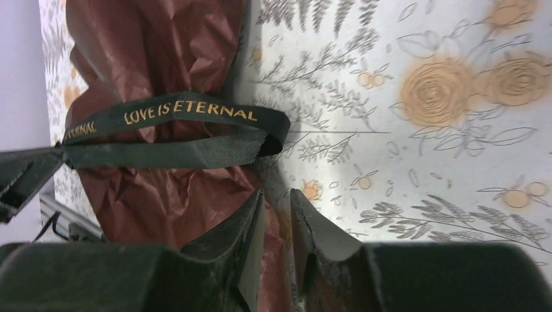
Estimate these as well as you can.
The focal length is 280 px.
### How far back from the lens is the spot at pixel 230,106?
214 mm.

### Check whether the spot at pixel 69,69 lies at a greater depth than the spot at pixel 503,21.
Yes.

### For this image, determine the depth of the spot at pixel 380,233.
210 mm.

